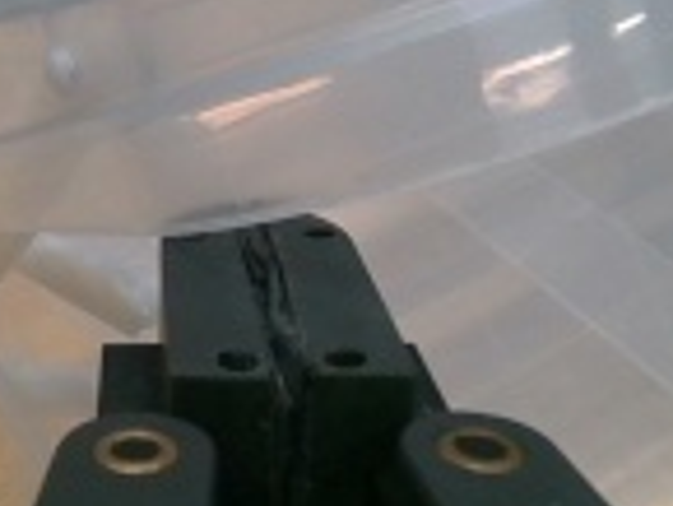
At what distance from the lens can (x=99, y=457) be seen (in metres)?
0.071

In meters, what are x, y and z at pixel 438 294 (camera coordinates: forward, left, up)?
(0.335, -0.030, -0.013)

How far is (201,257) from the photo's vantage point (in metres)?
0.109

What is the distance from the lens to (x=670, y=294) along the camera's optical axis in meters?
0.354

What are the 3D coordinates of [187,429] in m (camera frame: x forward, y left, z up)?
(0.075, 0.011, -0.013)

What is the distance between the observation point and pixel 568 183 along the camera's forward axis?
384mm

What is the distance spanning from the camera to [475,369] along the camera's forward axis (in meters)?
0.318

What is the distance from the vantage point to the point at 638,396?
32.2 centimetres

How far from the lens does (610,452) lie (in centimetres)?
30.5

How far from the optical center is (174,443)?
0.241 ft

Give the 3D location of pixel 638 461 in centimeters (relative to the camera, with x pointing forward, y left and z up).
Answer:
(30.4, -8.2, -5.8)

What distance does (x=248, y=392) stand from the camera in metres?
0.081

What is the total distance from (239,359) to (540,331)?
0.257 metres
